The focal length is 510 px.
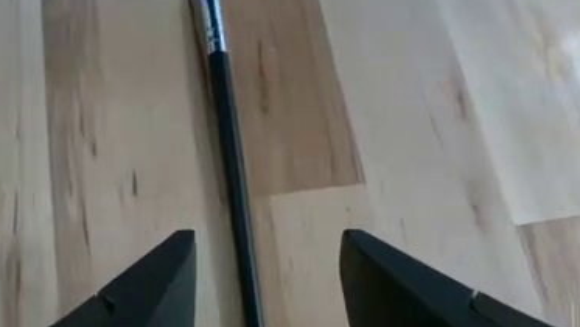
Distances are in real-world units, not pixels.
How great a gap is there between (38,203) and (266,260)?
0.062m

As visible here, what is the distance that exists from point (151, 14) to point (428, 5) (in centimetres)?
9.6

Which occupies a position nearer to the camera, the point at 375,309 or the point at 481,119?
the point at 375,309

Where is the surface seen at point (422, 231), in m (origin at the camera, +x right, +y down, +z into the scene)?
(0.037, 0.019, 0.151)

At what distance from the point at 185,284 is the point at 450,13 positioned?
142 mm

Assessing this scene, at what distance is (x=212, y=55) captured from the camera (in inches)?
5.94

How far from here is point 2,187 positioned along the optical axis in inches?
4.80

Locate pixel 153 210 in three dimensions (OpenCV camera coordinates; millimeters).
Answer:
(-37, 13, 131)

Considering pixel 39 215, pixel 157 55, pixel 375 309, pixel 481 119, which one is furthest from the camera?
pixel 481 119

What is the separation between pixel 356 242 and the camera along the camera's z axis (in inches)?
3.97

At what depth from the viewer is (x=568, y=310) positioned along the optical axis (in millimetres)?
156

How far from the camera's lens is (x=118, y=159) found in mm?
133

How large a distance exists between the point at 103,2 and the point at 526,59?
14.3 cm

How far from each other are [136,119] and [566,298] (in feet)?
0.442

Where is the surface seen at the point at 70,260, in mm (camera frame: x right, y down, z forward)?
(-55, 24, 121)

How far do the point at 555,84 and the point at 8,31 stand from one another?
0.179m

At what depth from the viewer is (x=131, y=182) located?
0.434ft

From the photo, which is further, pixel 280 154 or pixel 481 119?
pixel 481 119

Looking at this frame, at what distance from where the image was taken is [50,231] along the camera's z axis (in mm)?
122

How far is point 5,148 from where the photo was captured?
0.126m

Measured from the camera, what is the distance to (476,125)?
0.170 m

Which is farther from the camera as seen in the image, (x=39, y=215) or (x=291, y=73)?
(x=291, y=73)

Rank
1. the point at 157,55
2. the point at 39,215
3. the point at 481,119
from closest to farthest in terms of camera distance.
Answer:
the point at 39,215 < the point at 157,55 < the point at 481,119
